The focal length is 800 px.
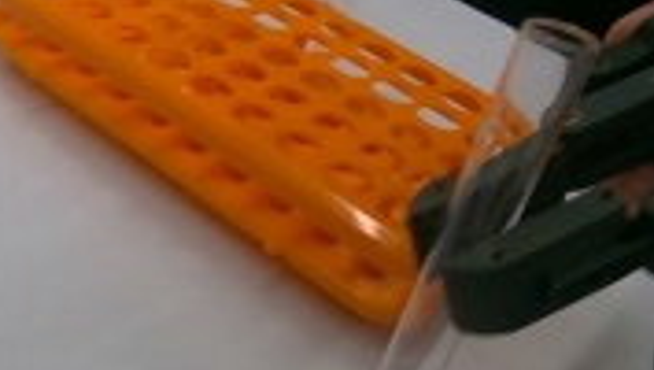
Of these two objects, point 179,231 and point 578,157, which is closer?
point 578,157

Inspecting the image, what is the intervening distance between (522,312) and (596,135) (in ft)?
0.173

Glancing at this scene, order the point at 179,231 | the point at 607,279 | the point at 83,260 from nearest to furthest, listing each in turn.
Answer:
the point at 607,279 < the point at 83,260 < the point at 179,231

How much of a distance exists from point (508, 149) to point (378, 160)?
0.459 feet

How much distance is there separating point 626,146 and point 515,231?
49 mm

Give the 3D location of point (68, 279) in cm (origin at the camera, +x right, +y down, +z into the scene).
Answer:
(-9.3, 3.4, 27.8)

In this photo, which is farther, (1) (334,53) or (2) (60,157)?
(1) (334,53)

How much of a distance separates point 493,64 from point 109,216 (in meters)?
0.276

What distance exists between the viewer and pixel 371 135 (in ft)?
1.030

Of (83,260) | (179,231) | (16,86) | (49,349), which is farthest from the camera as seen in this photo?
(16,86)

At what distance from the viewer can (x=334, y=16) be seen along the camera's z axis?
15.13 inches

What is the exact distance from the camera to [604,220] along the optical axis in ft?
0.565

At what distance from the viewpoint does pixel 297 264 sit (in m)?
0.294

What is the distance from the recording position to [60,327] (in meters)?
0.259

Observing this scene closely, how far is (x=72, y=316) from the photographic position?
0.868ft

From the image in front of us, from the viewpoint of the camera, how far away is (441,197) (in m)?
0.190

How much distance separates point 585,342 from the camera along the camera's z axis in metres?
0.330

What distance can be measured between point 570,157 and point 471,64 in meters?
0.296

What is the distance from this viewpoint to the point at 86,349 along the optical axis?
0.256 meters

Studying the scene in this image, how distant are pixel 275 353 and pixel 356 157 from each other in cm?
7.7

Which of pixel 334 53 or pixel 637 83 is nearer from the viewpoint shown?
pixel 637 83

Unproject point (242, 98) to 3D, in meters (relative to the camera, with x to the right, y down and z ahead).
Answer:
(-0.033, -0.033, 0.309)

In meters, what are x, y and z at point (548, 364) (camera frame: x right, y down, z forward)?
(0.083, 0.069, 0.314)
